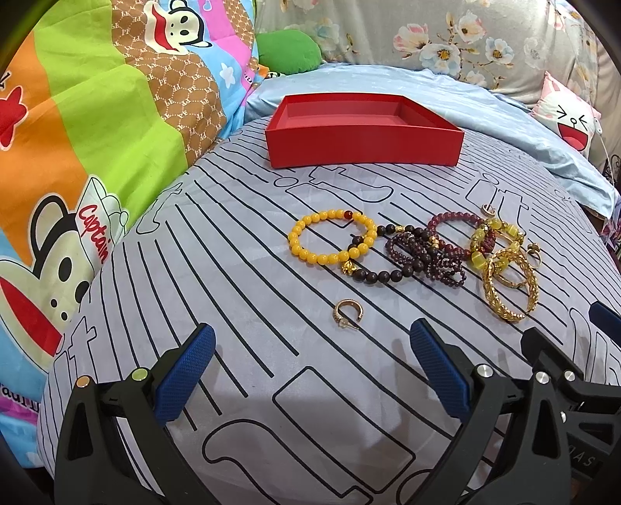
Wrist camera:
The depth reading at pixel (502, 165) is 27 cm.
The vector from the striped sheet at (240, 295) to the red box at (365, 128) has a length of 21 cm.
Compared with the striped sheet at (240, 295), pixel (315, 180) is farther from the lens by 9 cm.
